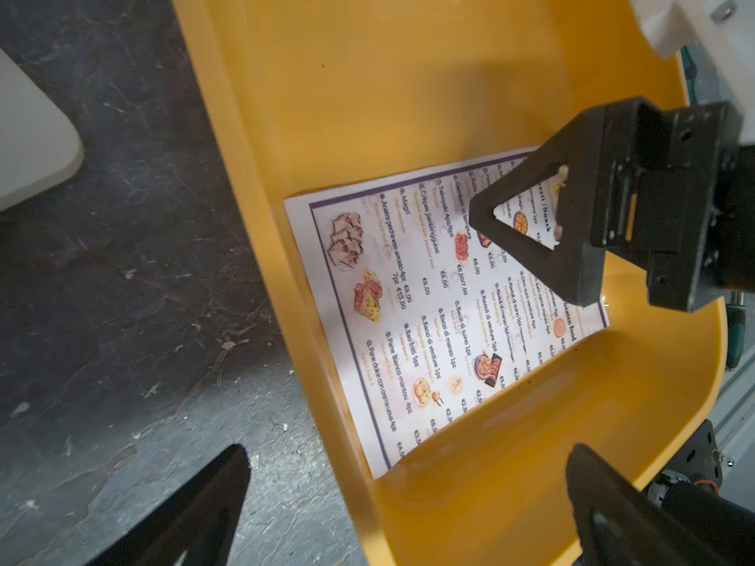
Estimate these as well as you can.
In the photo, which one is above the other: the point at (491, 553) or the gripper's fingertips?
the gripper's fingertips
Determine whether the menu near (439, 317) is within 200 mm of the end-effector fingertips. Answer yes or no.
yes
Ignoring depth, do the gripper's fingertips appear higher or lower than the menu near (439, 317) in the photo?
lower
